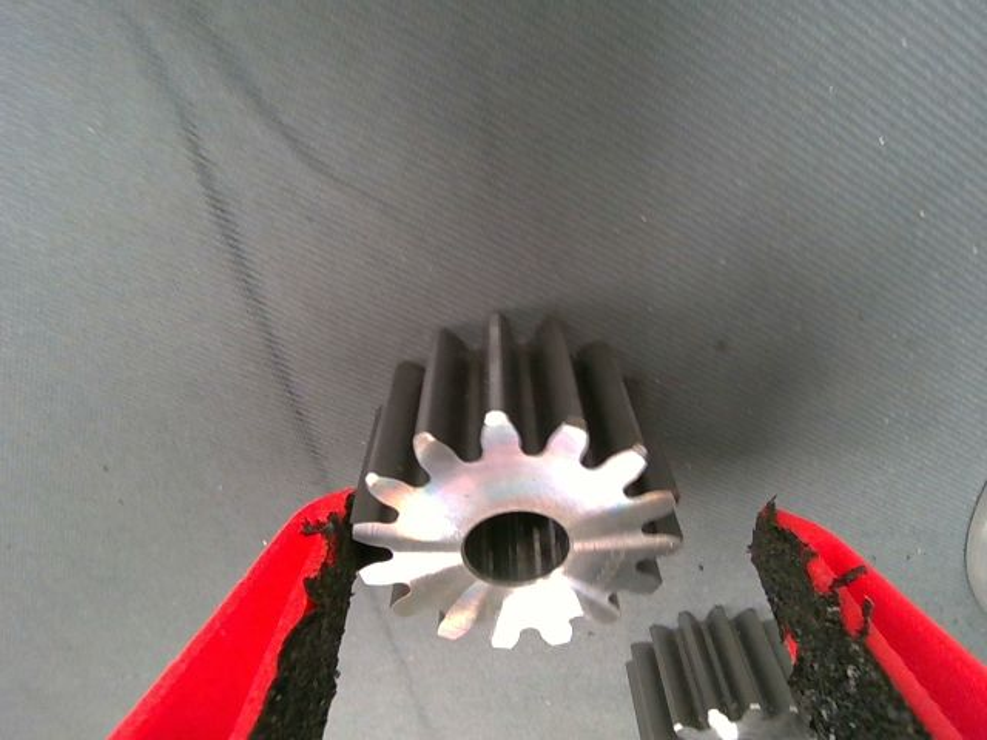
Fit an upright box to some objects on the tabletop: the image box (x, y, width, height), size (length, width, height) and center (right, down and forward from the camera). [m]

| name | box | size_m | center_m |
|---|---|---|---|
| metal gear | [353, 316, 329, 332] | [0.044, 0.043, 0.034] | [0.004, 0.016, 0.098] |

